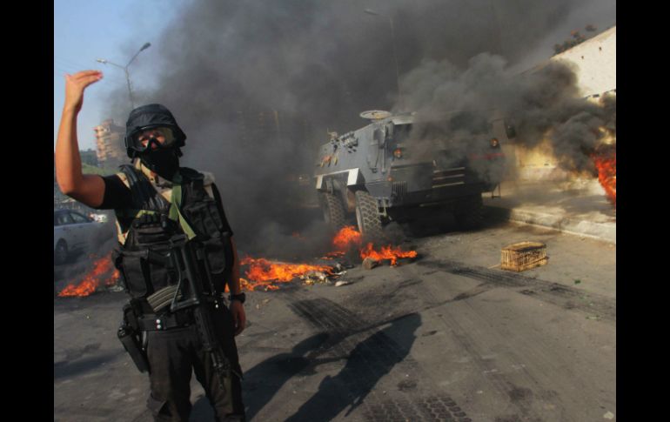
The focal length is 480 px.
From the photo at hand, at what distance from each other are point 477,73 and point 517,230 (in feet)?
8.94

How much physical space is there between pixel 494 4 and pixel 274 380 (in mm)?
12530

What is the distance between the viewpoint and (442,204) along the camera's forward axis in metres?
8.30

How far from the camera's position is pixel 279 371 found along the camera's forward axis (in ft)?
11.4

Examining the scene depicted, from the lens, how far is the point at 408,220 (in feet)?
30.2

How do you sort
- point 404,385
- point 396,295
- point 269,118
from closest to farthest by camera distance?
point 404,385 < point 396,295 < point 269,118

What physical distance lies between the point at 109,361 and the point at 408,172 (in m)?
5.15

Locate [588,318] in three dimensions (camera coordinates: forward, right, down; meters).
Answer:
(3.80, 2.01, 0.85)

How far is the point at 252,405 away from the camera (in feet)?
9.77

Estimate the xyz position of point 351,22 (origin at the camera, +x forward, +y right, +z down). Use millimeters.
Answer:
(14844, 526, -5857)

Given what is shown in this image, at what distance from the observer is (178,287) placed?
195 centimetres

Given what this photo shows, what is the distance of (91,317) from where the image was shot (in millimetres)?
5586

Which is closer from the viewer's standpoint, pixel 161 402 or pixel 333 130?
pixel 161 402

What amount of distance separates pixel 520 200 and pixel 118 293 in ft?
27.2

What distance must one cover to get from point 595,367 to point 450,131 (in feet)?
17.6

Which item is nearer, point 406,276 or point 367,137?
point 406,276

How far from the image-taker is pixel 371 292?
545cm

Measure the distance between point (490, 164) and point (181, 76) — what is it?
30.0 ft

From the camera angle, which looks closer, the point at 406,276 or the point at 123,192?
the point at 123,192

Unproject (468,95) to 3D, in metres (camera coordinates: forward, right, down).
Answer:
(7.76, 2.17, -1.88)

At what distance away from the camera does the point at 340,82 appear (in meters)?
15.3

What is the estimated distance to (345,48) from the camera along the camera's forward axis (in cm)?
1513

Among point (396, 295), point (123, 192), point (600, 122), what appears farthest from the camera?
point (600, 122)
